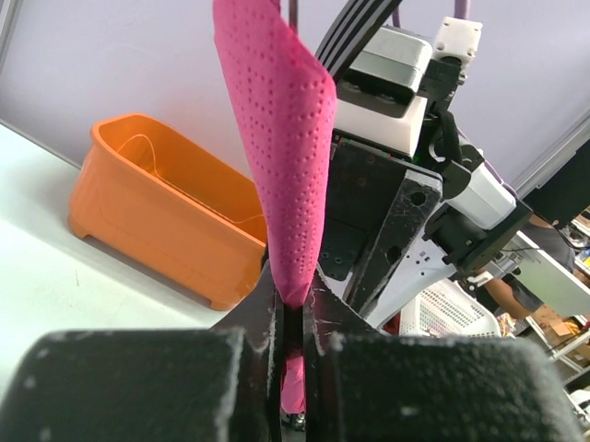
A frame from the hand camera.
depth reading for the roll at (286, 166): 74 mm.
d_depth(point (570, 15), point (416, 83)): 506 mm.
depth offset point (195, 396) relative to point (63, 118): -714 mm.
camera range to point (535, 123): 766 mm.
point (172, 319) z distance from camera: 574 mm.
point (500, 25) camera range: 678 mm.
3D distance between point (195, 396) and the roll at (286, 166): 51 mm.
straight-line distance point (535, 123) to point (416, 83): 766 mm.
